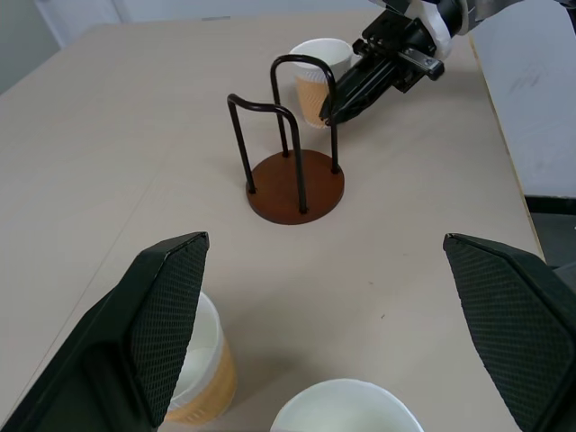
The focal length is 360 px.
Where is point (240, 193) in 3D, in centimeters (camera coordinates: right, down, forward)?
(-5.3, -2.7, 39.0)

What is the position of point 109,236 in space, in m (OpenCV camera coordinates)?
(-0.193, 0.019, 0.379)

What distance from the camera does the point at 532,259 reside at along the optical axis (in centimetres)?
7.4

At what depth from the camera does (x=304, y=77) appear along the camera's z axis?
385 mm

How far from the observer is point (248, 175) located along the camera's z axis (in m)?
0.37

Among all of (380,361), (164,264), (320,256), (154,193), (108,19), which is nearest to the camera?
(164,264)

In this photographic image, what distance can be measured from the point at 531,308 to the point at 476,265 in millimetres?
21

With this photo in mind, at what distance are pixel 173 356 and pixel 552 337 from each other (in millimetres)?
74

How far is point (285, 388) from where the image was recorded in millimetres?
260

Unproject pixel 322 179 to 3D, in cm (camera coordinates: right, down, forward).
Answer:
(3.5, -4.1, 37.8)

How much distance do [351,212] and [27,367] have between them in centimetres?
31.9

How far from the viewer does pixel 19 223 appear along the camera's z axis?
41.2 centimetres

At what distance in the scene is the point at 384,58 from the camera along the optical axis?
0.32 m

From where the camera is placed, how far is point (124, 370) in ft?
0.20

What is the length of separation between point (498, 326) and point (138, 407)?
0.251 feet

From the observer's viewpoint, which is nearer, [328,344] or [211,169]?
[328,344]

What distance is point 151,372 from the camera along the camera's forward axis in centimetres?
6.7

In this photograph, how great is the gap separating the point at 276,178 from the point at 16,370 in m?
0.29

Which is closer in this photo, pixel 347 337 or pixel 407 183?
pixel 347 337

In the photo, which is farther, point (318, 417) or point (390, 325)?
point (390, 325)

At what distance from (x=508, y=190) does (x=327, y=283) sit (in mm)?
206

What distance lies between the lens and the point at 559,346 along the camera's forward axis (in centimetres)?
6.1

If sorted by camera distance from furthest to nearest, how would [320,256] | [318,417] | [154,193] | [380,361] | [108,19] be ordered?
[108,19]
[154,193]
[320,256]
[380,361]
[318,417]
